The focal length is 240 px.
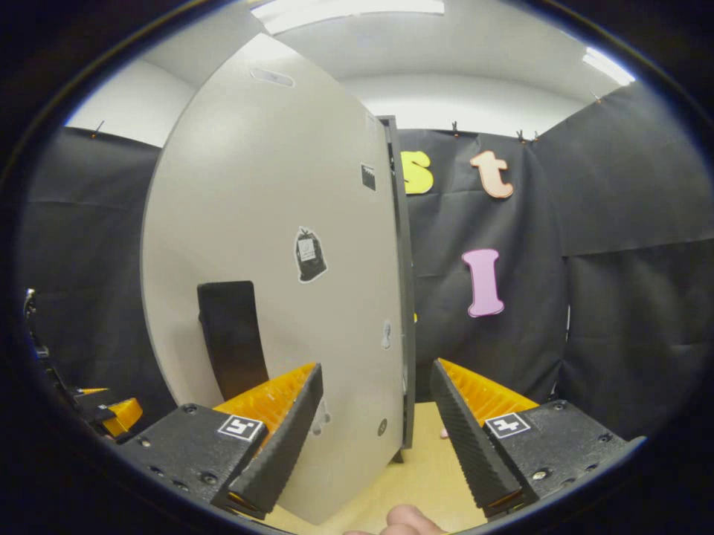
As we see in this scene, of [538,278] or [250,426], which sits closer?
[250,426]

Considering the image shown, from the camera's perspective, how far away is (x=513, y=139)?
786 millimetres

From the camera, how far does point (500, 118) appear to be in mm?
810

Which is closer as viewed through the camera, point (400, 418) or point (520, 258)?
point (400, 418)

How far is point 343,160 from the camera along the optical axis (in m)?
0.267

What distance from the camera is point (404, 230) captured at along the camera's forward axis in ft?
1.261

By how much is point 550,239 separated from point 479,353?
1.964 ft

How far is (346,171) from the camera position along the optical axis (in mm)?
272

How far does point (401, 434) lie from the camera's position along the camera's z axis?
38.3cm

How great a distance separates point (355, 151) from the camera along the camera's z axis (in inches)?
11.58

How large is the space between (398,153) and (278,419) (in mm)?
461

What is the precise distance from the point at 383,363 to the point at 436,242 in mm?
633

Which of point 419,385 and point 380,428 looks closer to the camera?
point 380,428

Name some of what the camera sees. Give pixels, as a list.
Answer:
- door [280, 245]
- dark handle [232, 334]

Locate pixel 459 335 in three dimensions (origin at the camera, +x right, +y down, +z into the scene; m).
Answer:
(0.374, 0.283, 0.784)

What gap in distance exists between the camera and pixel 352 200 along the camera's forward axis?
0.279 m

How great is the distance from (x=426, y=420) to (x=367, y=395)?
0.532 metres

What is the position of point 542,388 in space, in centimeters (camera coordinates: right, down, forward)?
(81.1, 60.3, 67.2)
